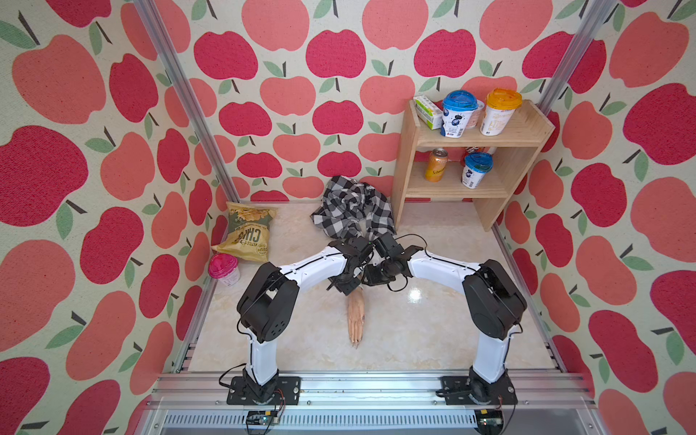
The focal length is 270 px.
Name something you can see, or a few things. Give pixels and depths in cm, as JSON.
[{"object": "wooden two-tier shelf", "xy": [523, 132], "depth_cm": 82.9}, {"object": "orange soda can", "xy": [437, 160], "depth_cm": 93.3}, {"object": "aluminium base rail", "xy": [334, 399], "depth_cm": 76.1}, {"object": "yellow green chips bag", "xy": [248, 226], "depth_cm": 104.1}, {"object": "red white item behind cup", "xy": [491, 150], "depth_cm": 106.5}]
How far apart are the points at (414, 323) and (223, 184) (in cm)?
96.0
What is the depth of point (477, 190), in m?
0.983
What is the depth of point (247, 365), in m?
0.632
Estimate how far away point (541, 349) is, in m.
0.835
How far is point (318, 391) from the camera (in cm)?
76.9
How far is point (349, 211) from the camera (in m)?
1.133
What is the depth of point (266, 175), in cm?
116.8
